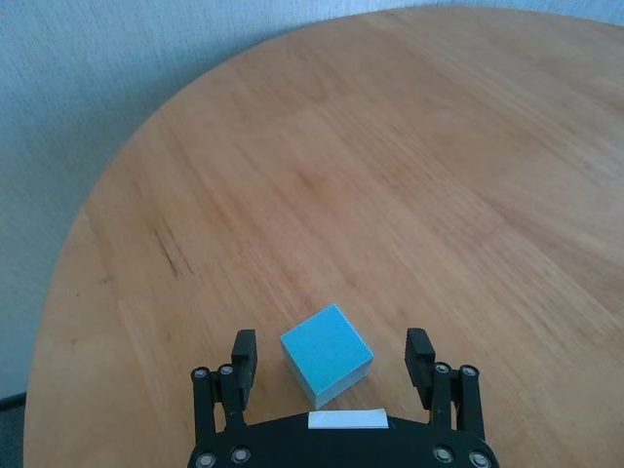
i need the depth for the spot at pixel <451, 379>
14.1 cm
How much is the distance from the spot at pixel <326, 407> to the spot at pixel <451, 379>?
6.5 cm
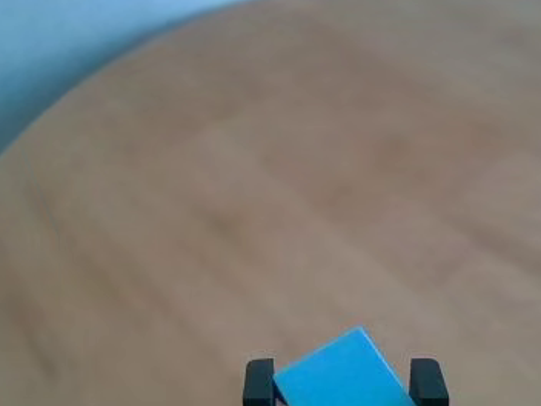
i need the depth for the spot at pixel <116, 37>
45.8 cm
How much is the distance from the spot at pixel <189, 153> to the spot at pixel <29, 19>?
16.6 cm
